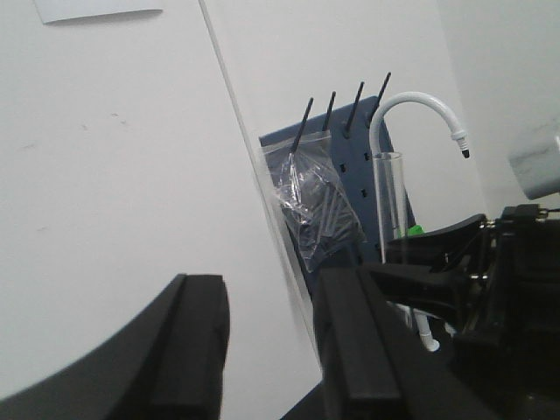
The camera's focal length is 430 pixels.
### More than 0.3 meters between the camera and the spot at pixel [33, 28]? Answer yes or no.
yes

### Where along the depth axis is the spot at pixel [449, 220], counting from the camera (m)? Roughly is fine.
1.29 meters

### what is distance of the spot at pixel [339, 132] to the camera
I need it in m. Roughly is fine.
1.02 meters

### Is the spot at pixel [510, 118] farther from the camera than the spot at pixel [424, 299], or is it the other way around?
the spot at pixel [510, 118]

### Guess how far the spot at pixel [241, 269] is from the lens. I need it in m. Roughly is fine.
0.86 meters

